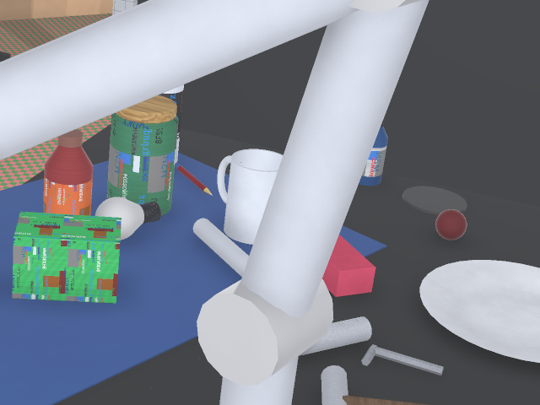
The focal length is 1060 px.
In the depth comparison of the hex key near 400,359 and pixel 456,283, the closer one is the hex key near 400,359.
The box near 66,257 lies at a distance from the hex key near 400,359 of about 0.38 metres.
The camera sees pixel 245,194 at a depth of 1.36 metres.
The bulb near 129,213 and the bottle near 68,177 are 0.09 metres apart.
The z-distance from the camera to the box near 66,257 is 1.18 metres.
